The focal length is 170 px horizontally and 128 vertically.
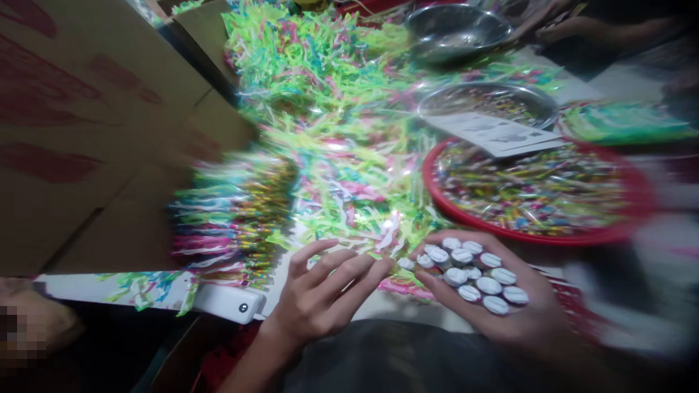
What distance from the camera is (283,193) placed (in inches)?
19.67

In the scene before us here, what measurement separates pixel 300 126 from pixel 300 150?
17.0 cm

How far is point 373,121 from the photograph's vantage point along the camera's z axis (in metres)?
0.551

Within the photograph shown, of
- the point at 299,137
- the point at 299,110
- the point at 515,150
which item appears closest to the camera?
the point at 515,150

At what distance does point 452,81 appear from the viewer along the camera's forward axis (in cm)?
66.9

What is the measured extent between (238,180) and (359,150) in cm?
36.5

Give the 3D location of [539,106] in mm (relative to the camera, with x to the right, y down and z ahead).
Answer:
(513, -324, 511)

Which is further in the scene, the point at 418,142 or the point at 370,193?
the point at 418,142

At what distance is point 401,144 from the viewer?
49.8 centimetres

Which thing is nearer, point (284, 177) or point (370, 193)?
point (370, 193)

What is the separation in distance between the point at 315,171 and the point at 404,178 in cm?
25.6

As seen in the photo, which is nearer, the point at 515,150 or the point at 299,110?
the point at 515,150

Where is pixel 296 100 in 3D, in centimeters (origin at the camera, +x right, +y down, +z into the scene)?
(-20.1, -48.0, 65.0)

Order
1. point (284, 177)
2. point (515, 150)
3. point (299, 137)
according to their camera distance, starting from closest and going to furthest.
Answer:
point (515, 150) < point (284, 177) < point (299, 137)

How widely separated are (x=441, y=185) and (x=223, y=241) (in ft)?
1.704

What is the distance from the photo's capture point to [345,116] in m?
0.607

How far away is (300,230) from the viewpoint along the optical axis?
1.536ft

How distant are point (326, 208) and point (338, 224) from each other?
2.89 inches

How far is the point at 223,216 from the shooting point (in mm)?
391

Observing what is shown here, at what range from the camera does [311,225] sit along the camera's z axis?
1.496 ft

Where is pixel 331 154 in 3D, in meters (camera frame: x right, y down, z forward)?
(-0.061, -0.187, 0.585)

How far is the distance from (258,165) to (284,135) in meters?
0.234

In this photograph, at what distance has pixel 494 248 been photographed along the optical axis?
14.4 cm
